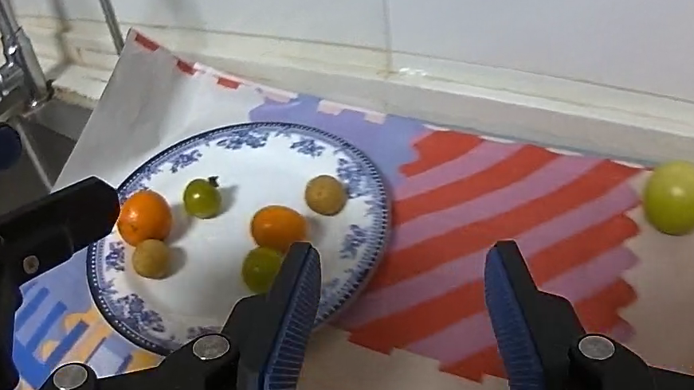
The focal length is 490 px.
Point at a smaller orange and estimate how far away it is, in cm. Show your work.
Pixel: (277, 227)
Endpoints: (252, 220), (306, 235)
Size in the image = sqrt((306 - 252)^2 + (235 - 220)^2) = 56 px
Physical size: about 3.5 cm
Depth = focal length * physical size / size in the image = 490 * 3.5 / 56 = 30.6 cm
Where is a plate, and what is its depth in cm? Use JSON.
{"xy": [260, 165], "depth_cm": 37.2}
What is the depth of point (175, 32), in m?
0.48
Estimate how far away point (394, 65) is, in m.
0.40
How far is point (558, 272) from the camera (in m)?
0.28
